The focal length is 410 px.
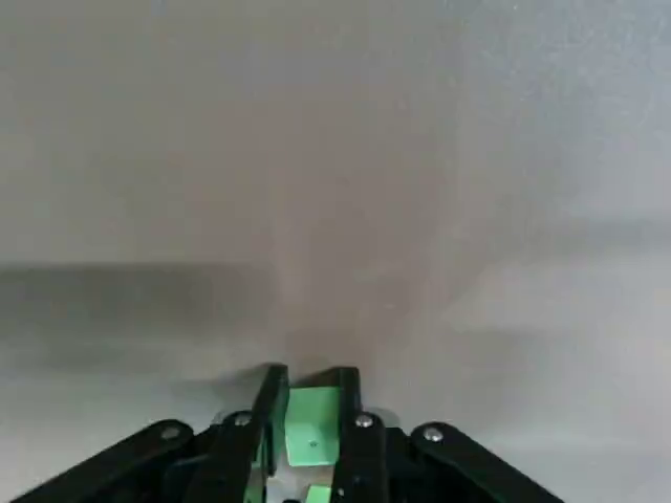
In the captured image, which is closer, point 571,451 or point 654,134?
point 654,134

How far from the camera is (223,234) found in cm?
13.4

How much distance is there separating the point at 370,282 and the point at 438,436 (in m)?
0.052

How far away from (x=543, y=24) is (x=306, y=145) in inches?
2.80

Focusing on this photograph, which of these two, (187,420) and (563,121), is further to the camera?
(187,420)

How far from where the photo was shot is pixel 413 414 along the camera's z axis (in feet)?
0.495

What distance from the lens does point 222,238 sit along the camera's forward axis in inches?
5.30

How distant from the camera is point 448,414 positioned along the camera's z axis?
5.89 inches

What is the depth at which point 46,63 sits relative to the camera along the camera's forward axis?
0.121 metres

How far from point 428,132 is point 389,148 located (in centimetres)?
1.2

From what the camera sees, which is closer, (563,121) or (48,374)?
(563,121)

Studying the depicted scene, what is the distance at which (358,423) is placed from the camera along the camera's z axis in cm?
10.6

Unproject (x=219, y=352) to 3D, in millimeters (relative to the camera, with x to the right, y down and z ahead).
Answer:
(-43, 35, 150)

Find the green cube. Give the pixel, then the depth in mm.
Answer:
(312, 435), 140 mm

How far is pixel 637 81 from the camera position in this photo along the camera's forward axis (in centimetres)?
10.8

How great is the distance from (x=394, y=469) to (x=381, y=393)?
54mm

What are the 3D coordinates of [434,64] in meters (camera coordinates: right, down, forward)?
(0.027, -0.053, 0.112)

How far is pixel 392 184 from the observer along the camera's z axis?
0.124m
